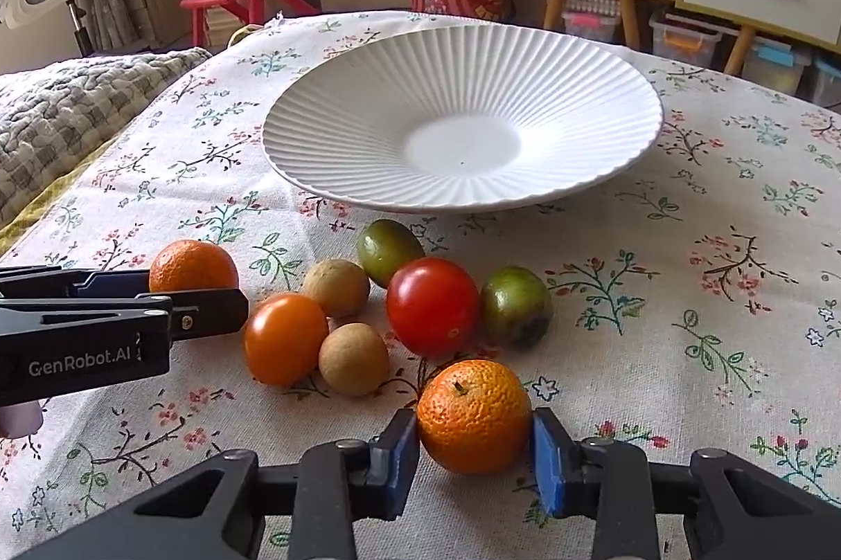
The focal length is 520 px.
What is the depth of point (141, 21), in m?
1.505
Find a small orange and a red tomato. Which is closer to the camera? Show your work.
Small orange: pixel (475, 406), depth ≈ 13.4 cm
Red tomato: pixel (433, 303), depth ≈ 17.9 cm
Depths: 13.4 < 17.9
Closer to the camera: small orange
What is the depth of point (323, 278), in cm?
19.8
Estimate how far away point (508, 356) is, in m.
0.194
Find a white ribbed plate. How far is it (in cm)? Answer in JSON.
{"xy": [463, 116], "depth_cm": 30.2}
